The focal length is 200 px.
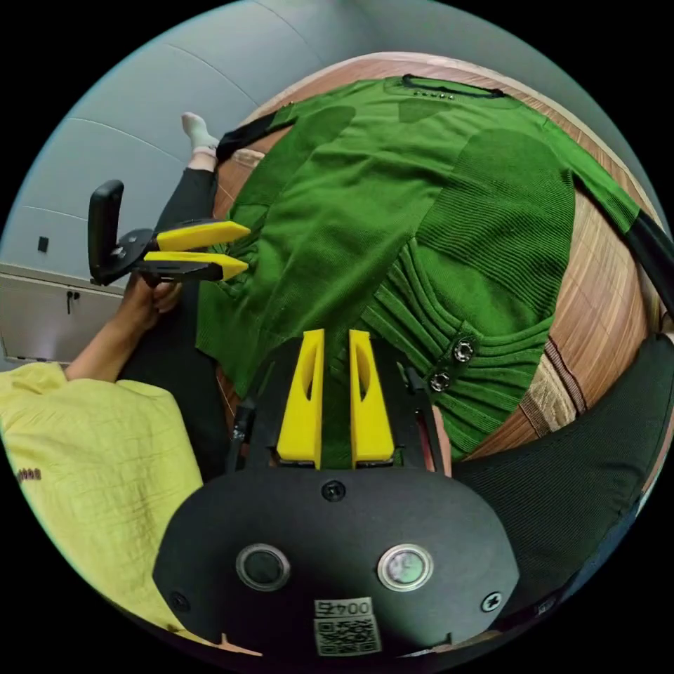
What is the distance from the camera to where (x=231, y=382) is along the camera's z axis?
1.035 feet

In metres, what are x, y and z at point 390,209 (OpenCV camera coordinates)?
(0.060, -0.157, 0.197)

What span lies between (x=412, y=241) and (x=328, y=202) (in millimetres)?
129

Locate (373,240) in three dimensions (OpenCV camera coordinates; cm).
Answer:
(3.7, -11.2, 19.8)

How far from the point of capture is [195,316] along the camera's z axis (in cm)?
32.1

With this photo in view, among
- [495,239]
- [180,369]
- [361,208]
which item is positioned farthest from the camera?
[180,369]

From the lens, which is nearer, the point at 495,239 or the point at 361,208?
the point at 495,239

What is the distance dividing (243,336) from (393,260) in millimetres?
238

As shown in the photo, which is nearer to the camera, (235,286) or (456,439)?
(456,439)

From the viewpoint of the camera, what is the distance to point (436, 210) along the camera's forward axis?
0.588ft

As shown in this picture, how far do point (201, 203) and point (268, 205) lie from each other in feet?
0.969

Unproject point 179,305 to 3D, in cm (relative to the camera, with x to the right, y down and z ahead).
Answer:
(-30.6, -7.2, 29.9)

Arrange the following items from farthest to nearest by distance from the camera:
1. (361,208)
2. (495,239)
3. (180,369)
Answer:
(180,369) > (361,208) > (495,239)

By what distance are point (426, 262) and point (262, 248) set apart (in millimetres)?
233

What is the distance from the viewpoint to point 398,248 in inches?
7.35

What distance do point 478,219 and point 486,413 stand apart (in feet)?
0.677

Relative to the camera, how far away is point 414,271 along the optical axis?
181mm

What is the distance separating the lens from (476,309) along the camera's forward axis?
16.1 cm

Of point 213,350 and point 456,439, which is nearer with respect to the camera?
point 456,439

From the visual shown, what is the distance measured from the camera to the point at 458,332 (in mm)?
162

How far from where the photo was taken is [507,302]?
0.496ft

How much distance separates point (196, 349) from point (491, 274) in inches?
18.00

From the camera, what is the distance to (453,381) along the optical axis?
0.162 m
